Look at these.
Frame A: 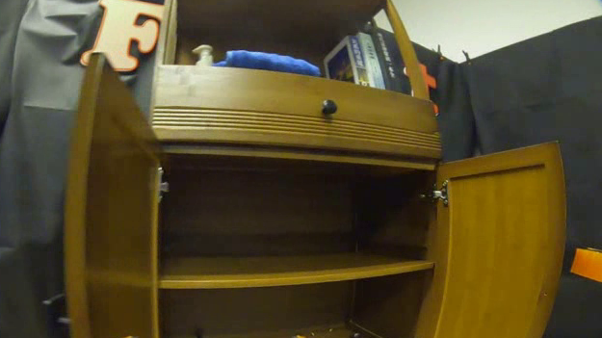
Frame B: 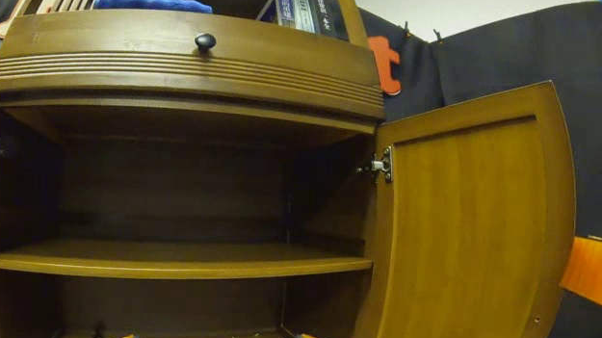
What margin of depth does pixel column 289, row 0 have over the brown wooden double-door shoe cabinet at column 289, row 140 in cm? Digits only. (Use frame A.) 26.1
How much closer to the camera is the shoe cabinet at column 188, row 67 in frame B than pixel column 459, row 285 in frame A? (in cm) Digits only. 17.1
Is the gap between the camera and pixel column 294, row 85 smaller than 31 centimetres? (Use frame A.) No
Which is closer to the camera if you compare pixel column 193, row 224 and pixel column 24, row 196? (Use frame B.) pixel column 24, row 196
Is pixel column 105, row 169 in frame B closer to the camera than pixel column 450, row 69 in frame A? Yes
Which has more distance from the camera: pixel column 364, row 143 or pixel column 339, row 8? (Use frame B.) pixel column 339, row 8
